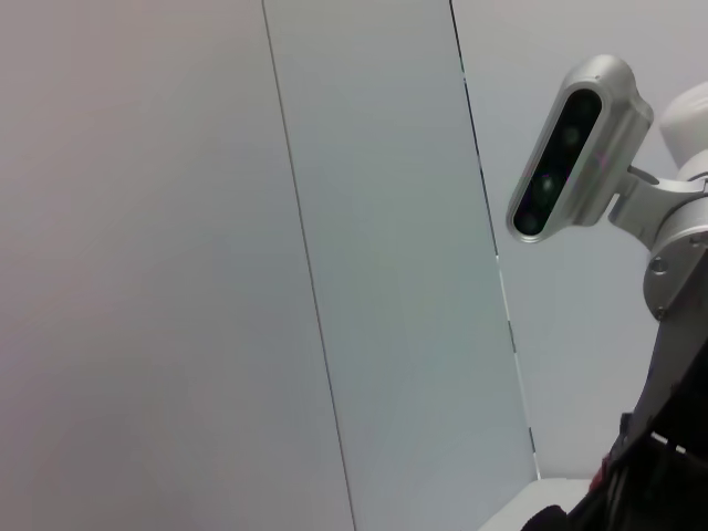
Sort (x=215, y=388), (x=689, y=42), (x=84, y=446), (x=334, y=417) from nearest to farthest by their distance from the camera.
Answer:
(x=84, y=446) → (x=215, y=388) → (x=334, y=417) → (x=689, y=42)

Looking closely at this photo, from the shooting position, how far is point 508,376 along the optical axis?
0.90 meters

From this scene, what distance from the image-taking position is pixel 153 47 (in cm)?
53.9

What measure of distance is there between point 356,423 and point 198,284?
22.3cm

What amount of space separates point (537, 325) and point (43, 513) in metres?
0.67

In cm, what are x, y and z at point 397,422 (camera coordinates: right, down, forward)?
(5.3, 16.1, 70.6)

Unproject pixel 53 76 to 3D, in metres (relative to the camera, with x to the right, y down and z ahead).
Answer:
(-0.202, -0.132, 0.470)

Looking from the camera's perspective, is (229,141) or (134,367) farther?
(229,141)

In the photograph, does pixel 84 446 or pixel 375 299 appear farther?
pixel 375 299

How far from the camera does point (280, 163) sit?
2.071 feet

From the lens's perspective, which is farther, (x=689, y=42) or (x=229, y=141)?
(x=689, y=42)

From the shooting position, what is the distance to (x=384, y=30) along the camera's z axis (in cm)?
79.7

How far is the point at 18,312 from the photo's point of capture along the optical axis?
425 mm

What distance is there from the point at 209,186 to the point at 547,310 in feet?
1.71

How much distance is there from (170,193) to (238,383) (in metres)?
0.16

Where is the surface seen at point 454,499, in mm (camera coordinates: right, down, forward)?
(121, 260, 762)

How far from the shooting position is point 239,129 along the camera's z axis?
59.8 cm

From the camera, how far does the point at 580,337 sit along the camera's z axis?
2.876 feet

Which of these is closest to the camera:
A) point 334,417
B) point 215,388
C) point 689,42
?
point 215,388

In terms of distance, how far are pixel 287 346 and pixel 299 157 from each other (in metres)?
0.19

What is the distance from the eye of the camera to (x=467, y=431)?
0.81m

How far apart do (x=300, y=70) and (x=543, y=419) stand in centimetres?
56.6

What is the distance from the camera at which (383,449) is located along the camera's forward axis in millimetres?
680
